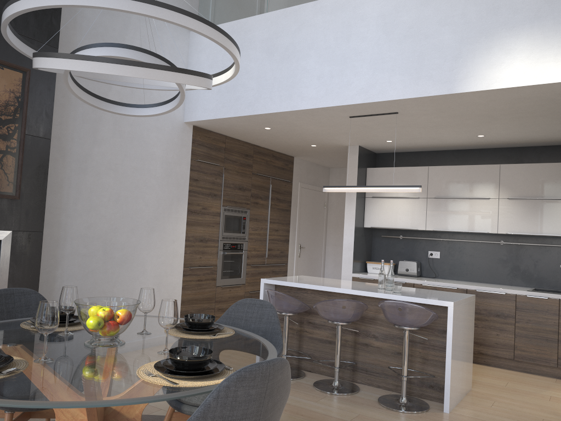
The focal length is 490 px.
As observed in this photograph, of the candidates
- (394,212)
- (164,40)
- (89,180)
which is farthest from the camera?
(394,212)

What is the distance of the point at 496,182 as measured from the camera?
561 cm

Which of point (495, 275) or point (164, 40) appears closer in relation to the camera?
point (164, 40)

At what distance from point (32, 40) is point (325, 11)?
255 cm

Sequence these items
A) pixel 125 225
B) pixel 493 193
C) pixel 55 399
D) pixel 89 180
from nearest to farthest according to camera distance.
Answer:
pixel 55 399, pixel 89 180, pixel 125 225, pixel 493 193

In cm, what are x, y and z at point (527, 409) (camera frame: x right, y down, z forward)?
(200, 161, 394)

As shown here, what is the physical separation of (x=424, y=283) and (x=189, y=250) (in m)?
2.77

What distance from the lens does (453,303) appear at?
12.4 feet

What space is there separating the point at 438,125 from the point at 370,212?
1.75 meters

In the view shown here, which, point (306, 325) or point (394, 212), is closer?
point (306, 325)

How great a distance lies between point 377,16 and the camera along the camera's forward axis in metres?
4.30

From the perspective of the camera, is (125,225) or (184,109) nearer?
(125,225)

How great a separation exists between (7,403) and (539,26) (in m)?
3.96

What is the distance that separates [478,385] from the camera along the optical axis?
4519 mm

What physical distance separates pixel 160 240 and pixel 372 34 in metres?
3.00

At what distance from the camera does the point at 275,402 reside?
5.28 feet

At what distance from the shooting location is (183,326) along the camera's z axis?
98.6 inches

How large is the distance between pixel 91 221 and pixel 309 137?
2755 mm

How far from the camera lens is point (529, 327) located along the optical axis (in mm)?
5064

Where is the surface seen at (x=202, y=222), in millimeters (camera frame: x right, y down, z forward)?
(-935, 148, 5819)

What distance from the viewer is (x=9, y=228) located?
11.8 ft

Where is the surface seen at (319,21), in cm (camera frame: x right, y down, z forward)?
(37, -180, 463)

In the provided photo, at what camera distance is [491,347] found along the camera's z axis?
5250 millimetres
